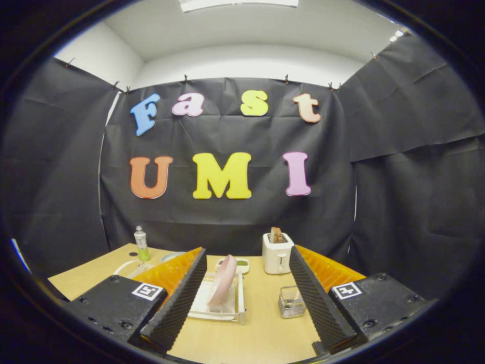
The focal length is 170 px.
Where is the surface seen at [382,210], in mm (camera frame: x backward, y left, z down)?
(-676, -773, 179)

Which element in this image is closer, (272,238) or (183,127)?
(272,238)

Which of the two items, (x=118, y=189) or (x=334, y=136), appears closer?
(x=118, y=189)

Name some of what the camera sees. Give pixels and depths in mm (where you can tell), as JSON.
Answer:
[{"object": "small dish", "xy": [242, 264], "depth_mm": 723}, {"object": "wooden table", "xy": [255, 331]}, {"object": "clear dish rack", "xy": [218, 308]}, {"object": "white toaster", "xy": [277, 253], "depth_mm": 622}, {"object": "pink plate", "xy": [224, 280]}, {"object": "small wire basket", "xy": [291, 301]}]

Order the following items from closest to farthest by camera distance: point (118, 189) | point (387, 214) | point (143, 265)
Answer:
point (143, 265), point (387, 214), point (118, 189)

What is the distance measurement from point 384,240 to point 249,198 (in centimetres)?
85.7

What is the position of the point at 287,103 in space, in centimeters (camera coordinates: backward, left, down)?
(-106.1, -31.4, -65.4)

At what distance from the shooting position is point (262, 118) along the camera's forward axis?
1043 mm

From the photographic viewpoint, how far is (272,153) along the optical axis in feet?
3.34

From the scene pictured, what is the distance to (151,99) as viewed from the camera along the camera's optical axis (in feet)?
3.26

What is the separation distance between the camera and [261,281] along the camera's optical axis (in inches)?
22.38

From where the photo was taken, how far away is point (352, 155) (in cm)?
96.1

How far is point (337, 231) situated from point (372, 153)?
0.62m

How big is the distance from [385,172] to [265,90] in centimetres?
103.0

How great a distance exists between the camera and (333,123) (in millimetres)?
1021

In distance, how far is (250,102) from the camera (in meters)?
1.05

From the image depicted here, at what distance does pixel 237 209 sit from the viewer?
967 mm

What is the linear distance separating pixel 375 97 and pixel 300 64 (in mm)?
864
